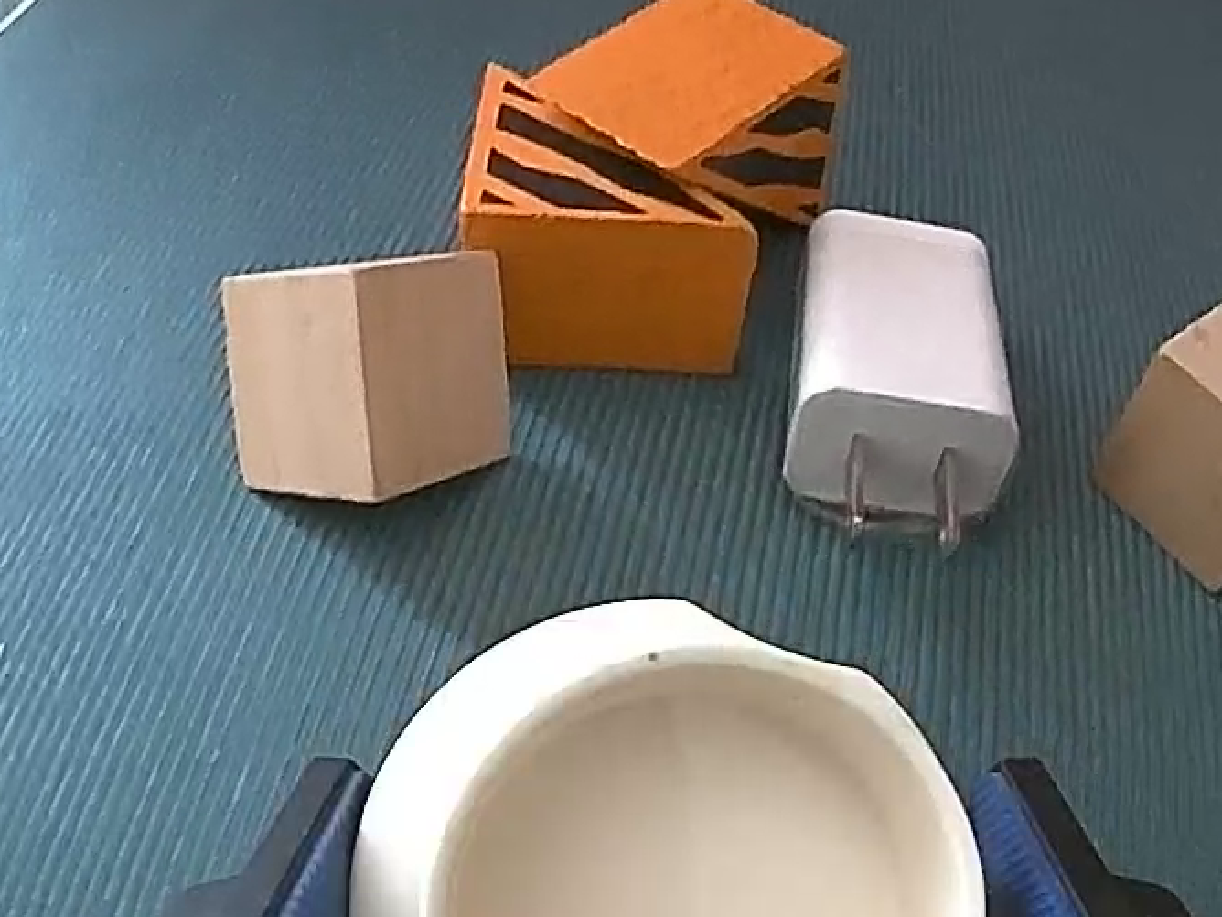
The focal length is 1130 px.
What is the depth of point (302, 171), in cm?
20.1
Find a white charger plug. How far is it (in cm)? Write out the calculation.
Position in the image: (900, 368)
Edge pixels: (796, 363), (1012, 388)
Apparent span = √((1012 − 796)² + (388 − 363)²) = 217 px
True span ≈ 3.0 cm
Depth = focal length × true span ÷ apparent span = 1130 × 3.0 ÷ 217 = 15.6 cm
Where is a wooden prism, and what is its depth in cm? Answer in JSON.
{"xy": [1202, 442], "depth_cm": 14.9}
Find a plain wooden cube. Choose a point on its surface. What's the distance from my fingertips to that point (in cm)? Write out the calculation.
Where the fingertips would meet: pixel (684, 778), depth ≈ 13.1 cm
Plain wooden cube: pixel (364, 377), depth ≈ 13.7 cm
Forward = object depth − fingertip depth = 13.7 − 13.1 = 0.6 cm
Right of the fingertips ≈ -4.0 cm
Down from the fingertips ≈ -4.8 cm
Distance = √(forward² + right² + down²) = √(0.6² + (-4.0)² + (-4.8)²) = 6.3 cm
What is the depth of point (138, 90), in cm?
21.6
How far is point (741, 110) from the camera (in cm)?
15.7
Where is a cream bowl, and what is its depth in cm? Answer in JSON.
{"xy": [690, 899], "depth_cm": 9.8}
